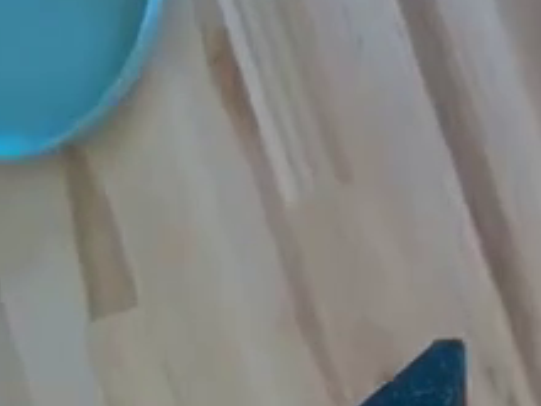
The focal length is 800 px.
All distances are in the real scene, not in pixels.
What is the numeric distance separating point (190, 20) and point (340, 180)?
0.12 meters

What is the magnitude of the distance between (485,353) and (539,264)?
0.160 feet

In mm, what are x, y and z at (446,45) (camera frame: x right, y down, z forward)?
(83, -75, 374)

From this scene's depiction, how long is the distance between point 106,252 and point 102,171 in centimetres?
4.3

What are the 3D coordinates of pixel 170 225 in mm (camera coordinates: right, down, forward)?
(-48, 12, 440)

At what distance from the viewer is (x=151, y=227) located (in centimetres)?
44.5

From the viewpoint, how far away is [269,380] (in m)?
0.41

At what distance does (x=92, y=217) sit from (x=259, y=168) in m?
0.10

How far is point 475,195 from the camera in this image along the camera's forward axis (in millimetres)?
364

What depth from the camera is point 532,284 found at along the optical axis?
13.77 inches

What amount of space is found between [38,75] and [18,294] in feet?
0.39

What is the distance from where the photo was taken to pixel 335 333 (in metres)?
0.40

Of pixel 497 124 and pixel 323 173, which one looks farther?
pixel 323 173

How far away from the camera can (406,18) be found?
384 mm

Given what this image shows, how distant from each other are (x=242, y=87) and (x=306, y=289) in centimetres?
10.7

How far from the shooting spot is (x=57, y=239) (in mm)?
473

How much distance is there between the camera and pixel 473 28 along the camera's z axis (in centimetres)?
36.8

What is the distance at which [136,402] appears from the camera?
0.45 meters

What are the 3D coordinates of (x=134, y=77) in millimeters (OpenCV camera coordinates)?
(-66, -64, 447)
